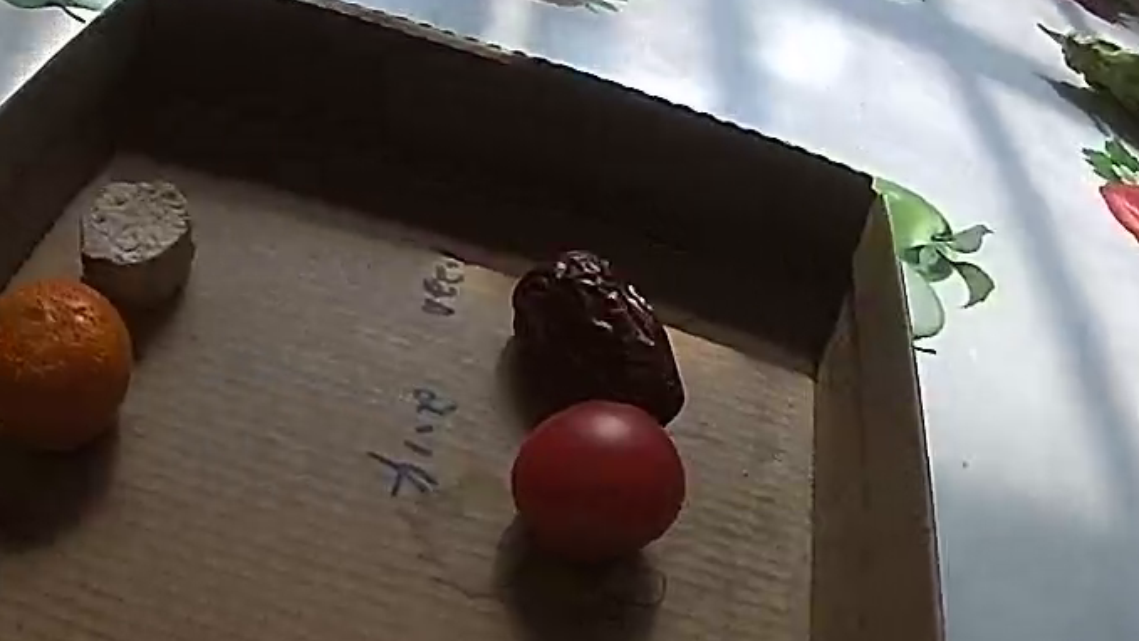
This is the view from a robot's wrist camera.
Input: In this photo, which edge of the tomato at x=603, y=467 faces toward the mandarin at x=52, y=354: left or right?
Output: left
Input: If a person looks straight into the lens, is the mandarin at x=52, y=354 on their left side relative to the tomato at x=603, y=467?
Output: no
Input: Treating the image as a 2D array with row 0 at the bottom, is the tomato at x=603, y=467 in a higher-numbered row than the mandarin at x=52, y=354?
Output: no
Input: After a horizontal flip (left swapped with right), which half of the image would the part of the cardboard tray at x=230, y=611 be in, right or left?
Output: right
